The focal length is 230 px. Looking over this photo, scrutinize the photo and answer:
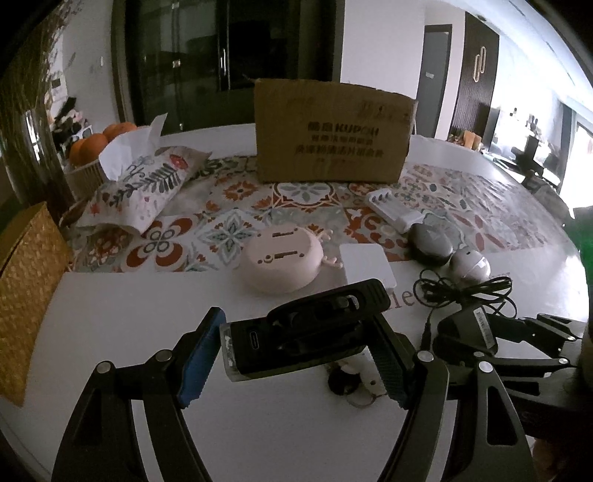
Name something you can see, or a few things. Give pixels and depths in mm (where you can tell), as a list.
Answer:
- floral tissue pouch (148, 185): 240 mm
- woven box (26, 289)

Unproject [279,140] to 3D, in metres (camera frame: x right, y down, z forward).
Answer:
(-0.019, -0.144, 0.270)

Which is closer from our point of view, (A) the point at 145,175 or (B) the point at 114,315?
(B) the point at 114,315

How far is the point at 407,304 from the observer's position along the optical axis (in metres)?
0.187

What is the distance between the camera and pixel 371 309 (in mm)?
84

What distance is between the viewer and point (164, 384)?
55 mm

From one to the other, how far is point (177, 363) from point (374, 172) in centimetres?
34.4

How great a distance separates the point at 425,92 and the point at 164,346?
12.012 feet

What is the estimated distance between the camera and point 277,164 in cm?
29.6

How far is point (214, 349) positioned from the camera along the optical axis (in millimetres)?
92

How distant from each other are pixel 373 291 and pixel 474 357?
0.309 ft

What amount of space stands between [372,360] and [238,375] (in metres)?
0.090

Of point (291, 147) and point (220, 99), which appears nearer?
point (291, 147)

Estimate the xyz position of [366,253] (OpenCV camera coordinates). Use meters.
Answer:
(0.066, 0.002, 0.200)

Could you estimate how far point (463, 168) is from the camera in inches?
18.91

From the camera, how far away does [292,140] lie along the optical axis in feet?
0.893

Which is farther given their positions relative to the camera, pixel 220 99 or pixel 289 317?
pixel 220 99

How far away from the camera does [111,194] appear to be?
21.6 centimetres
